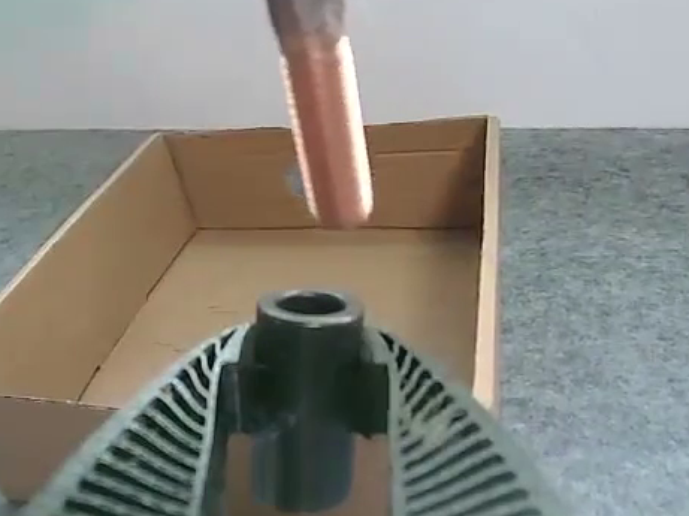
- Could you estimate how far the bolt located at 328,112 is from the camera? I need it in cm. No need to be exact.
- Looks like 9 cm.
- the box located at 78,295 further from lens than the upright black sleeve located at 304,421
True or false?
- True.
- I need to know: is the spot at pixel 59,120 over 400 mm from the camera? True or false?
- True.
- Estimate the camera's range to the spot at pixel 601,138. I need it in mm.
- The spot at pixel 601,138 sits about 422 mm away.
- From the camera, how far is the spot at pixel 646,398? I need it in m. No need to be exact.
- I'd estimate 0.26 m.
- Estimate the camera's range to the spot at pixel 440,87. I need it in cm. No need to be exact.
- I'd say 44 cm.
